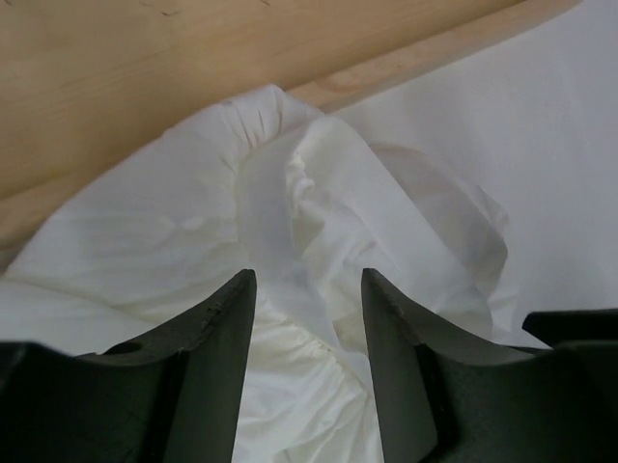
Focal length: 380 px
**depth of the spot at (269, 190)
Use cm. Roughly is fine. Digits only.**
21

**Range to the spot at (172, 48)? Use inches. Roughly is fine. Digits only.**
10

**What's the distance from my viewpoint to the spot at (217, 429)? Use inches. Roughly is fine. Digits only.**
4

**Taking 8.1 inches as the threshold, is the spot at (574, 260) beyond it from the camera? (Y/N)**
Y

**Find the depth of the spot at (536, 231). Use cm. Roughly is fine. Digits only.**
38

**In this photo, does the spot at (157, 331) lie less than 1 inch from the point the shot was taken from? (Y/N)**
N

